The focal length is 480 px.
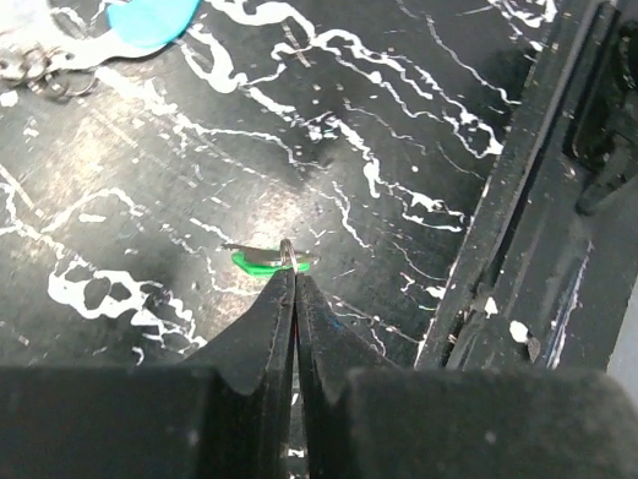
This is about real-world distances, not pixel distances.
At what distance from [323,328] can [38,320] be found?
6.93 inches

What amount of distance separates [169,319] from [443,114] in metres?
0.206

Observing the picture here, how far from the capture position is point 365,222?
0.282m

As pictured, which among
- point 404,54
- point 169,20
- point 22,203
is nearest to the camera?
point 22,203

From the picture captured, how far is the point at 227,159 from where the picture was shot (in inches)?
9.85

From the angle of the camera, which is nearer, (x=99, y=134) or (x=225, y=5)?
(x=99, y=134)

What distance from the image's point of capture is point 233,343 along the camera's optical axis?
0.089 metres

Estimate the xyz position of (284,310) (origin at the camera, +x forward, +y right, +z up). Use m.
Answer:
(0.108, -0.008, -0.016)

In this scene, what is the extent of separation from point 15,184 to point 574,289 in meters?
0.353

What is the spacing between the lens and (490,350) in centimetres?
32.2

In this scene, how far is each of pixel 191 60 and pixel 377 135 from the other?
0.114 metres

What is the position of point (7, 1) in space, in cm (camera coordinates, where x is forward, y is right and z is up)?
(20.7, -14.1, 10.8)

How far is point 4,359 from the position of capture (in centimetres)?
20.9

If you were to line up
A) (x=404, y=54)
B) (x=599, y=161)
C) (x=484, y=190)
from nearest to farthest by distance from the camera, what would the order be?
(x=404, y=54)
(x=484, y=190)
(x=599, y=161)

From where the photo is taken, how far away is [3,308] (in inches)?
8.24

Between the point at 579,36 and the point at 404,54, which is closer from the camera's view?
the point at 404,54

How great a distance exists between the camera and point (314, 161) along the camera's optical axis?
27.0 centimetres

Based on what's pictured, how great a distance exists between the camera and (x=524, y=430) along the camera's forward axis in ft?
0.106

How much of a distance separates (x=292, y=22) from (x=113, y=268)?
0.539 ft

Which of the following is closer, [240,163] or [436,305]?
[240,163]

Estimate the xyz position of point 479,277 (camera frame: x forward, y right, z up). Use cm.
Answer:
(32.0, 10.6, -2.5)

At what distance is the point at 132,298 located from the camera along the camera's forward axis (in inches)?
9.09

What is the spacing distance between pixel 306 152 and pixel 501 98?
14.9cm
